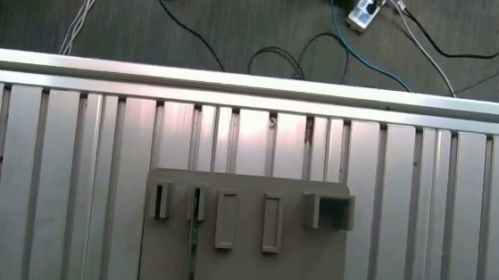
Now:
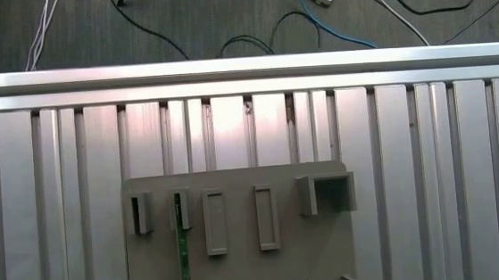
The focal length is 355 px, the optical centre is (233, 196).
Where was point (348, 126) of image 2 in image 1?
[358, 154]
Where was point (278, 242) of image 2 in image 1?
[279, 247]
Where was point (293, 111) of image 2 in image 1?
[311, 133]
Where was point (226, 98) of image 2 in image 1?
[254, 111]
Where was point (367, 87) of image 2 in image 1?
[381, 123]
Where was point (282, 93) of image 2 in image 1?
[305, 115]
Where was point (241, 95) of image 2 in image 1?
[268, 111]
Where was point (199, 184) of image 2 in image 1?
[218, 183]
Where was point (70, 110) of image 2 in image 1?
[115, 97]
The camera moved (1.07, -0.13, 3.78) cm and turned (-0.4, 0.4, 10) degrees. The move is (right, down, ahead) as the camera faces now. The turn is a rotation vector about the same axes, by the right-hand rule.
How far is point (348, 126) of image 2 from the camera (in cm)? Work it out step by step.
Match in image 1: (358, 154)
Lens distortion: small
Without the rotation = (358, 154) rotated by (0.4, -0.4, -10) degrees = (346, 131)
Shift in y = 131 - 126 = 5 px, too small to triangulate
Depth by eye: about 33.8 cm
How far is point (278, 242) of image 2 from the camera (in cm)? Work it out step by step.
Match in image 1: (279, 247)
Lens distortion: small
Without the rotation = (279, 247) rotated by (0.4, -0.4, -10) degrees = (284, 236)
Shift in x = 284 - 278 = 6 px, too small to triangulate
Depth by eye: about 31.3 cm
